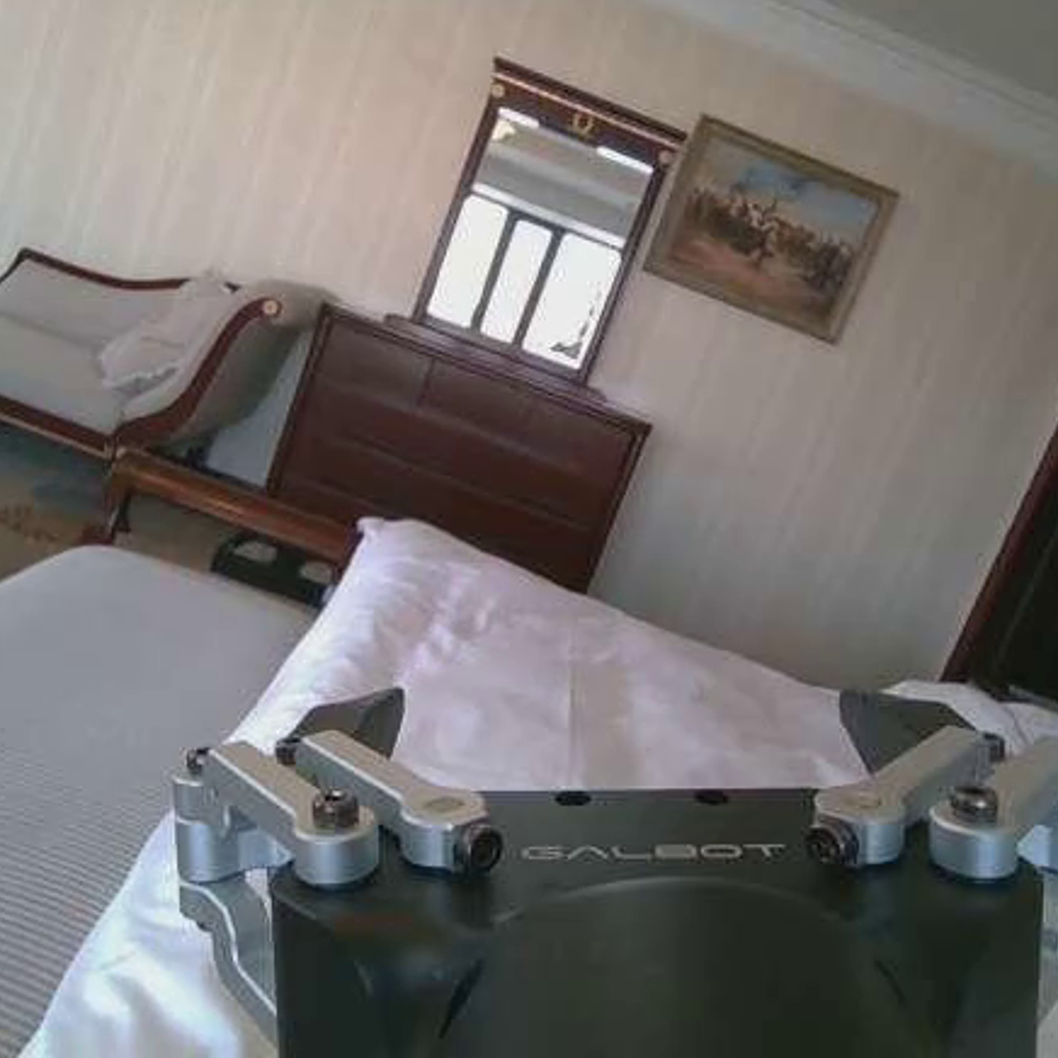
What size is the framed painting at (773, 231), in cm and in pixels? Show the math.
Physical size: about 78.5 cm
Opposite edges: (673, 192), (864, 268)
Size in the image = sqrt((864 - 673)^2 + (268 - 192)^2) = 206 px
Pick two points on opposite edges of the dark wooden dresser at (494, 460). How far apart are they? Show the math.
Physical size: about 113.9 cm
Opposite edges: (297, 397), (620, 501)
Size in the image = sqrt((620 - 297)^2 + (501 - 397)^2) = 339 px
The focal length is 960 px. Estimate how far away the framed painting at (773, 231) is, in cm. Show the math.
Distance from the camera = focal length * physical size / size in the image = 960 * 78.5 / 206 = 365.8 cm
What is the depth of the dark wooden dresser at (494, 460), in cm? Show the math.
Distance from the camera = focal length * physical size / size in the image = 960 * 113.9 / 339 = 322.5 cm
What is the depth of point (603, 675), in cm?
137.5
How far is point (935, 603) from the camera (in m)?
3.860
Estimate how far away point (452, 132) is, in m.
3.512
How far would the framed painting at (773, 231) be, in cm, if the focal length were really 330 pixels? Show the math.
Distance from the camera = focal length * physical size / size in the image = 330 * 78.5 / 206 = 125.8 cm
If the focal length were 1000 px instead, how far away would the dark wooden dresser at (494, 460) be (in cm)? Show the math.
Distance from the camera = focal length * physical size / size in the image = 1000 * 113.9 / 339 = 336.0 cm
